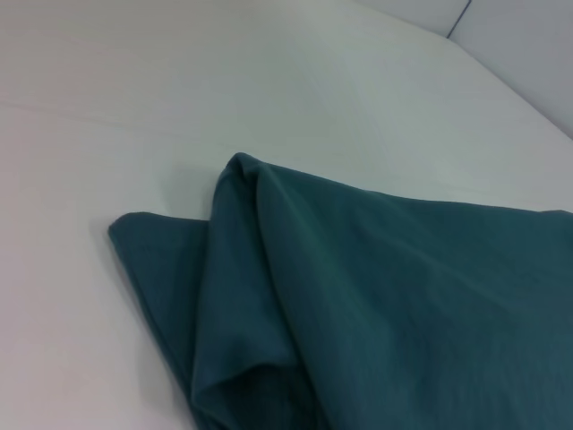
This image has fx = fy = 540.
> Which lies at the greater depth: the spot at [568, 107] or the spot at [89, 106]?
The spot at [568, 107].
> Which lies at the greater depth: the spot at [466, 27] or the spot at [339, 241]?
The spot at [466, 27].
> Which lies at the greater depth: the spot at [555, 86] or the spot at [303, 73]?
The spot at [555, 86].
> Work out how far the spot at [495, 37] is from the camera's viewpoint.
111.6cm.
